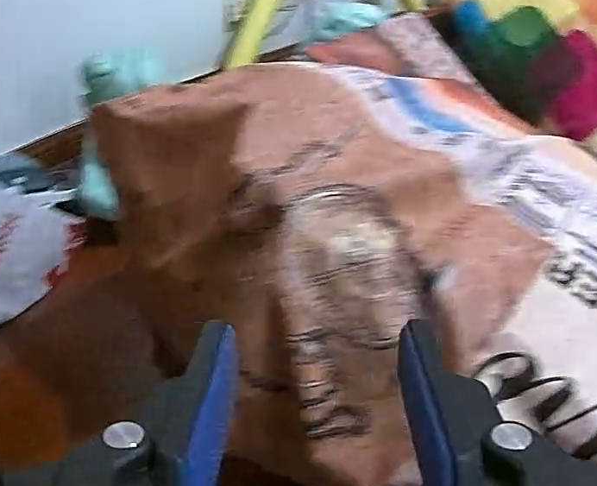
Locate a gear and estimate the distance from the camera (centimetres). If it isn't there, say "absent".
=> absent
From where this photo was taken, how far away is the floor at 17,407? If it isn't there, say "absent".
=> 76.4 centimeters
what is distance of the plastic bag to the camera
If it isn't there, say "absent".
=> 79.6 centimeters
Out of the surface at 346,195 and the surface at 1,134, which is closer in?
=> The surface at 346,195
